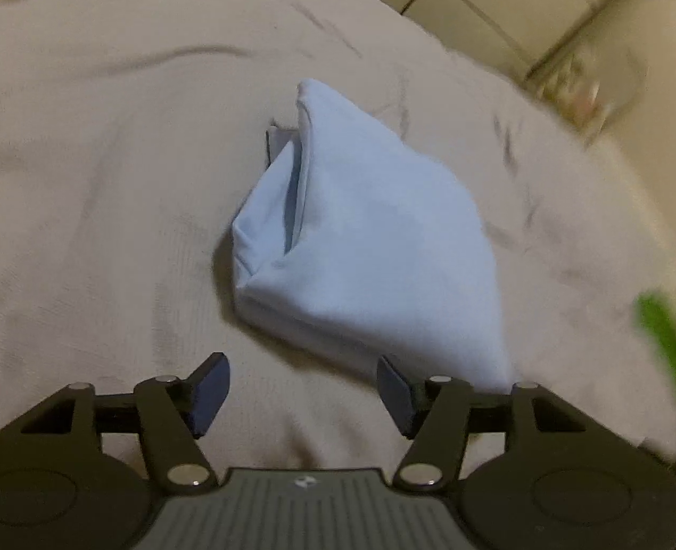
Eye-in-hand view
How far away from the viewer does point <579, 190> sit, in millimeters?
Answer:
881 mm
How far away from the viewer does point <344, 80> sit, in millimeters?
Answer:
541 mm
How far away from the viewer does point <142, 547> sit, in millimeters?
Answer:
42 mm
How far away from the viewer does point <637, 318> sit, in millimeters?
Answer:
829 mm
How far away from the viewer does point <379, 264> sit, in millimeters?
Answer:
254 mm
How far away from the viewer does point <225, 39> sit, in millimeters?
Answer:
389 mm
